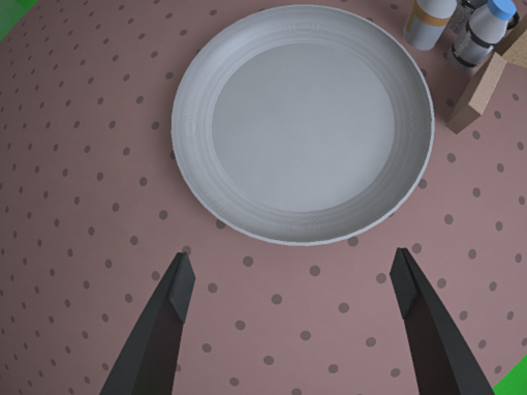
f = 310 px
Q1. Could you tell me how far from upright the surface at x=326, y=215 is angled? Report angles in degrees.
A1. 56

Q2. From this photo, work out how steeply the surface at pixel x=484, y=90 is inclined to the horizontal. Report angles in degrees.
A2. 1

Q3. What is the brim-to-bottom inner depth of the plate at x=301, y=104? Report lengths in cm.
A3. 3

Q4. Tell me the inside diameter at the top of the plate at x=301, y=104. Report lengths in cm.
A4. 27

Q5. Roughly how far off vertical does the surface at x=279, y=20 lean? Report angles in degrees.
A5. 38

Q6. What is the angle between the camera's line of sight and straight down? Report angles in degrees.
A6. 12

